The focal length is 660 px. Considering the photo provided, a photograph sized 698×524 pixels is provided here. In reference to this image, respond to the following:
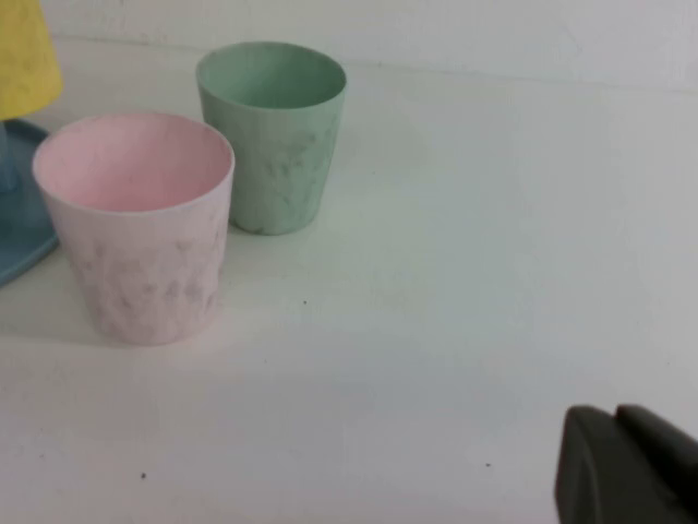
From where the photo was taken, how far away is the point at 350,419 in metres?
0.289

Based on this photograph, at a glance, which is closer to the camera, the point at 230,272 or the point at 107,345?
the point at 107,345

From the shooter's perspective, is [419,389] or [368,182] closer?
[419,389]

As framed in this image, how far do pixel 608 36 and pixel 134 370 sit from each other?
1.576ft

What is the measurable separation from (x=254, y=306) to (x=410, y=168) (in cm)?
17.0

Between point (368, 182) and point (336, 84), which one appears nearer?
point (336, 84)

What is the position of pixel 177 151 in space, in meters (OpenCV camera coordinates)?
(-0.078, -0.058, 0.306)

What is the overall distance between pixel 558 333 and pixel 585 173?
172 millimetres

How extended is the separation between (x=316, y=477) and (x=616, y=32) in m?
0.475

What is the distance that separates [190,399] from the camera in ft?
0.947

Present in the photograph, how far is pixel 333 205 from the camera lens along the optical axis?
40.7 cm

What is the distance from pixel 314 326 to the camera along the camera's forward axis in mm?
328

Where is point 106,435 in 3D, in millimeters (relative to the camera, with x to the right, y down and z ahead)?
(-98, 64, 271)

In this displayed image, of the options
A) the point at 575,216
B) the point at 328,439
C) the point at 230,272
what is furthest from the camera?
the point at 575,216

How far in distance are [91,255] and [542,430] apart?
0.205 metres

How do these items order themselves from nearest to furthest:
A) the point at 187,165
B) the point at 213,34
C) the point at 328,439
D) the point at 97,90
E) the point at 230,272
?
the point at 328,439
the point at 187,165
the point at 230,272
the point at 97,90
the point at 213,34

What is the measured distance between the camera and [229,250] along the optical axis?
36.5 centimetres

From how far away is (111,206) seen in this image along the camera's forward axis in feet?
1.016

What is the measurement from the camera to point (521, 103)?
0.543 m

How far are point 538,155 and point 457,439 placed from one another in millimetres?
265

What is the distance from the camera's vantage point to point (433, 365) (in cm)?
31.8

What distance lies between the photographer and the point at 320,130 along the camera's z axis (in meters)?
0.332

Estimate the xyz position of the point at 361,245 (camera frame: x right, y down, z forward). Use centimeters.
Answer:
(0.8, -1.8, 38.1)
